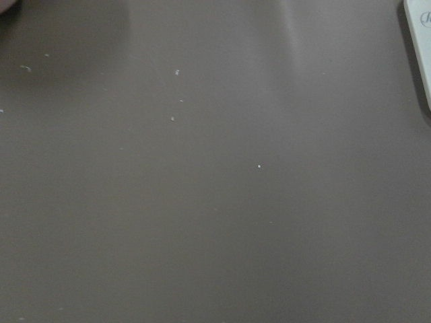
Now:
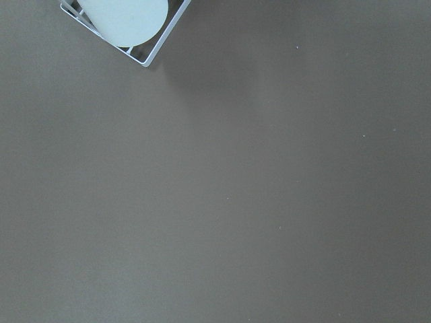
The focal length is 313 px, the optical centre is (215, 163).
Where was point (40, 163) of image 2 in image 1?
out of view
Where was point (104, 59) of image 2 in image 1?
out of view
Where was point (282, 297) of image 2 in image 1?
out of view
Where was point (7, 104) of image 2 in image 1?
out of view
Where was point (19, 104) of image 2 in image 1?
out of view
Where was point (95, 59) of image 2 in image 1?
out of view
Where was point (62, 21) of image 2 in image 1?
out of view
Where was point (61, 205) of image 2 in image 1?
out of view
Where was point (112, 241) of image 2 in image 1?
out of view
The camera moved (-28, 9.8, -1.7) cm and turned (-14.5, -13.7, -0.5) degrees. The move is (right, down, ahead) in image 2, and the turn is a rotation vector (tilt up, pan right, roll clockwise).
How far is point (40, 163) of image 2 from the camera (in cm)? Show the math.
Same point in image 1: out of view, so can't triangulate
Estimated depth ≈ 40.8 cm
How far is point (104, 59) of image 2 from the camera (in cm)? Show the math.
Same point in image 1: out of view, so can't triangulate
Estimated depth ≈ 39.8 cm
